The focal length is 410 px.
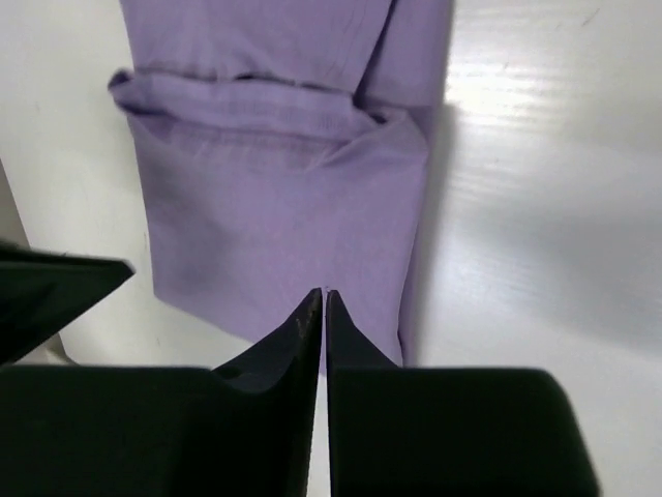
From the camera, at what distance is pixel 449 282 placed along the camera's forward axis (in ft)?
0.757

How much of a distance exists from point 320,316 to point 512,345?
5.80 inches

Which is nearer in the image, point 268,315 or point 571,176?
point 571,176

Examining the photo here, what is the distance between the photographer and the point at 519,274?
20.7 centimetres

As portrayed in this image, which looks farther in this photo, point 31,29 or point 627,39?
point 31,29

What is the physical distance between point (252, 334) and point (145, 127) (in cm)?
18.8

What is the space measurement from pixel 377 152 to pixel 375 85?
0.034 meters

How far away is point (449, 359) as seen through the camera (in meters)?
0.249

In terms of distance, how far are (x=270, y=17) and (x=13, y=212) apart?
57.3 cm

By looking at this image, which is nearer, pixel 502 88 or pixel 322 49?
pixel 502 88

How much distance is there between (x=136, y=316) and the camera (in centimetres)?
47.8

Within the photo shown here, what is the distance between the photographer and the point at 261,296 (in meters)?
0.314

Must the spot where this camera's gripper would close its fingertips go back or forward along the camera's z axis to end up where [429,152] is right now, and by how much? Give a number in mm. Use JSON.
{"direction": "forward", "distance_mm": 55}

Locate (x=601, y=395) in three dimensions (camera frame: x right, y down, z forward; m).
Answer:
(0.133, 0.076, 0.205)

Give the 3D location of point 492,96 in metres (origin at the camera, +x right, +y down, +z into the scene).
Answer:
(0.070, -0.068, 0.185)

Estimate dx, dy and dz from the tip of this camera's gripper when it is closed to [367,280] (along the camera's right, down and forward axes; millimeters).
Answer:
(23, 3, 109)

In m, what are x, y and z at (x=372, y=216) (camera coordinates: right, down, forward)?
(0.019, -0.017, 0.239)

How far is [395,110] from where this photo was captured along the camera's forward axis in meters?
0.206

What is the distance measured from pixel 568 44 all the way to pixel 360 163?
0.110 meters

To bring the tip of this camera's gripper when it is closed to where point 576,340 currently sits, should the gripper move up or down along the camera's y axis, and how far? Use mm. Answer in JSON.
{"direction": "down", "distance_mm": 28}

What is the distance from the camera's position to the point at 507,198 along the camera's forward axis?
0.197 meters

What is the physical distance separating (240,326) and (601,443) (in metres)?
0.263

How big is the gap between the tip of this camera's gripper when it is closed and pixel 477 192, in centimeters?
10.4

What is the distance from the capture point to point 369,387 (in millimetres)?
33

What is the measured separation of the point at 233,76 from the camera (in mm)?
257

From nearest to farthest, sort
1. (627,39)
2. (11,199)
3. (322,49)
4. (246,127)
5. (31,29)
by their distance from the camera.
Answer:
(627,39)
(322,49)
(246,127)
(31,29)
(11,199)

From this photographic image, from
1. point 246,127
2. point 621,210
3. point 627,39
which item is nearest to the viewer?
point 627,39
